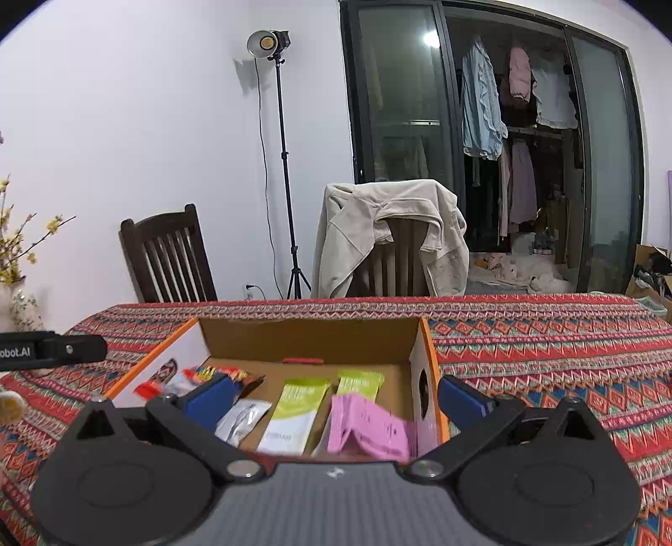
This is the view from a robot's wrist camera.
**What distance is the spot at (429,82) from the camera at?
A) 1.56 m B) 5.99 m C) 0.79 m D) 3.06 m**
A)

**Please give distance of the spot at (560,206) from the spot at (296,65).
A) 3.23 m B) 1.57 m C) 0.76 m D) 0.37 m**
A)

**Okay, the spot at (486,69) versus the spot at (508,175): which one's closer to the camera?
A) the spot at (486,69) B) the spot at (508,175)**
A)

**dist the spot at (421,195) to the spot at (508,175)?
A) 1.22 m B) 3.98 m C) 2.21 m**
C)

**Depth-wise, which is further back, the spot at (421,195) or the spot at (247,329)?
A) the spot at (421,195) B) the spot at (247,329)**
A)

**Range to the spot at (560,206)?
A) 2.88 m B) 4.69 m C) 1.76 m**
A)

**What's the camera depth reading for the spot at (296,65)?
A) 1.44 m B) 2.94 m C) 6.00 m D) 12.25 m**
A)

